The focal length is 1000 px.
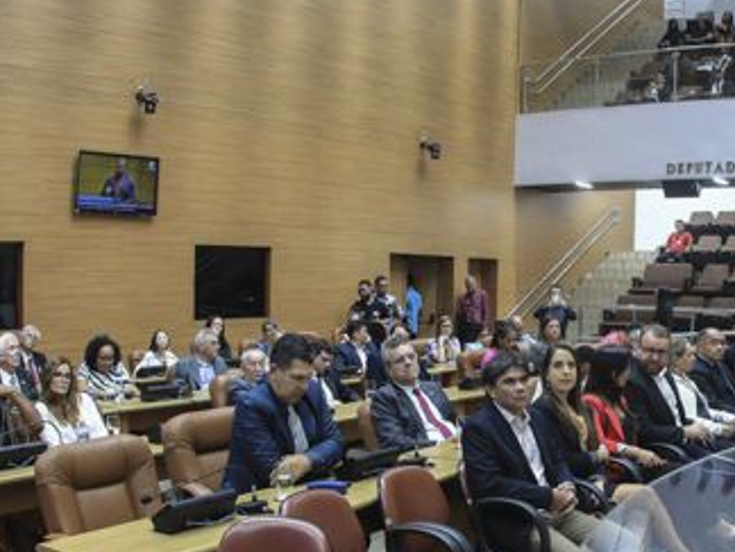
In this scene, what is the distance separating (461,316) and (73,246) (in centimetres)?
591

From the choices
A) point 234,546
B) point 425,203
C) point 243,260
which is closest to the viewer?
point 234,546

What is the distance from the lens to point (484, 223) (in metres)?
16.0

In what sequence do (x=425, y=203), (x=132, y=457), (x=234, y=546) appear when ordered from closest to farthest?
(x=234, y=546)
(x=132, y=457)
(x=425, y=203)

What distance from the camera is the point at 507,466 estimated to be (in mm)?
4448

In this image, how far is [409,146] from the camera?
48.4 ft

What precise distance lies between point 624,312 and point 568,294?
11.5 ft

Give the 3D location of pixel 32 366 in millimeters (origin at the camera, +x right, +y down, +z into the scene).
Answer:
(-2504, 717, 8004)

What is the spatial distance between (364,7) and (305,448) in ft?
33.3

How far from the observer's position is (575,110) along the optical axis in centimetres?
1636

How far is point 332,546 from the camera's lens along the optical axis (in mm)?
3811

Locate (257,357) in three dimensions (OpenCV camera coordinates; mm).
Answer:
(-785, 616, 7521)

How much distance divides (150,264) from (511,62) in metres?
7.84

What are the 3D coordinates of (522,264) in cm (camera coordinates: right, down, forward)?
(267, -18, 1697)

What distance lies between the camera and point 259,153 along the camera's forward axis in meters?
12.8

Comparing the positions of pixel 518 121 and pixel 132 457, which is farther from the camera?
pixel 518 121

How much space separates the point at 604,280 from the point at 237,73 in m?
8.13

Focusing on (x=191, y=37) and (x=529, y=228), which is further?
(x=529, y=228)

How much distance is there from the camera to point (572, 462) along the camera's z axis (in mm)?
4900

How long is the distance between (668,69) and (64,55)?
8.99m

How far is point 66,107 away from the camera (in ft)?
36.1

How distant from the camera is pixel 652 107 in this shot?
1528 cm

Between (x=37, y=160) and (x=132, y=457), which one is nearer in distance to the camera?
(x=132, y=457)
